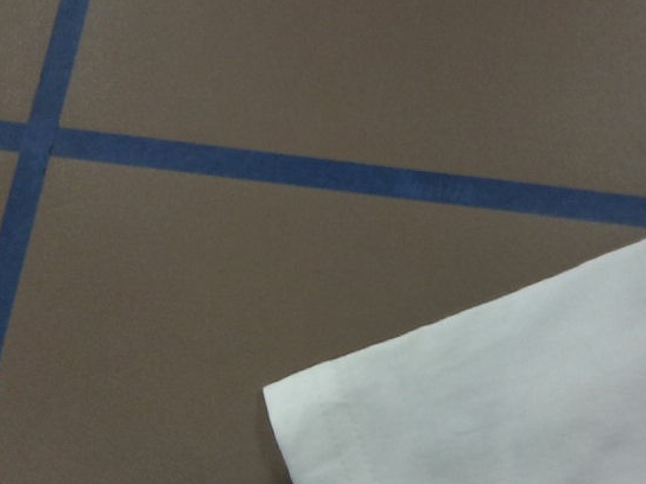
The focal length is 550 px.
### distance from camera to point <396, 197>?
17.2 cm

### What is the Euclidean distance between point <584, 307> and point <42, 230>?
16.7 cm

### From where this photo was taken, how far away is point <584, 307>?
16.1 cm

